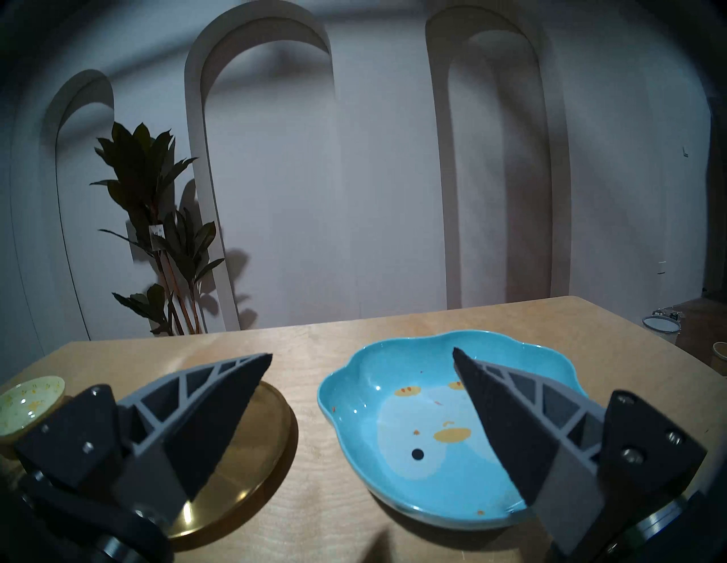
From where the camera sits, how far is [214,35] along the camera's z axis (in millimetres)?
1280

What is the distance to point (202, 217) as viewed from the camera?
1426 mm

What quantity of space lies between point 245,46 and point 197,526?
2059 mm

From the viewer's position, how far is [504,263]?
1715 millimetres

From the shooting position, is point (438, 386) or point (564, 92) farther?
point (564, 92)

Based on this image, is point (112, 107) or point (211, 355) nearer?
point (211, 355)

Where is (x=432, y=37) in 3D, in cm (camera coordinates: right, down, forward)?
(43.2, -143.9, 142.1)

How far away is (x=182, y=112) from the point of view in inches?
50.60

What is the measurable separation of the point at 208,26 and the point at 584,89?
2172 millimetres

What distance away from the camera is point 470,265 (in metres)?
1.715

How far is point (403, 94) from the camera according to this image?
1.319 meters

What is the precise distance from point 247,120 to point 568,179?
1.891 meters

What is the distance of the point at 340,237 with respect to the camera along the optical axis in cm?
165.3

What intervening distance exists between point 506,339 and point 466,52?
6.219ft

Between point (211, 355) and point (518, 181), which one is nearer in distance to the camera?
point (211, 355)

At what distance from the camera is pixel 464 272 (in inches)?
67.84

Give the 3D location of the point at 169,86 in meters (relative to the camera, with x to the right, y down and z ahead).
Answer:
(-1.026, -1.046, 1.246)

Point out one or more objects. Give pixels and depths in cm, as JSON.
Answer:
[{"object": "blue dish", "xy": [409, 425], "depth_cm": 25.7}]
